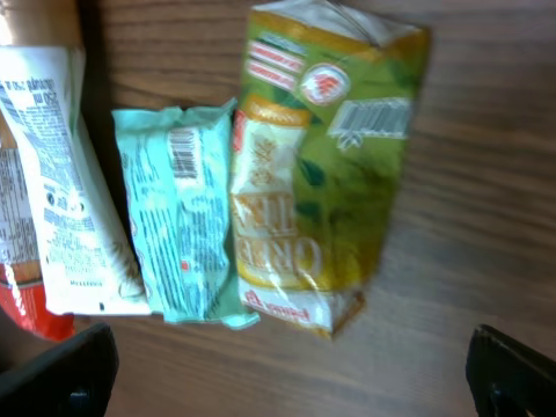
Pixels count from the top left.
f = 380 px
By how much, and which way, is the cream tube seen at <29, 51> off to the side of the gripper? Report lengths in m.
Left 0.122 meters.
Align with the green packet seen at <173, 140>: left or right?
Left.
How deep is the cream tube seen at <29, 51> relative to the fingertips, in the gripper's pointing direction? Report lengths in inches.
Roughly 4.6 inches.
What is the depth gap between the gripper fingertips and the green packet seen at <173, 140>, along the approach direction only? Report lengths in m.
Roughly 0.110 meters.
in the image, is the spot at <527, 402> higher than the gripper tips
No.
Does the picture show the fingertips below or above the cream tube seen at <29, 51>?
Below.
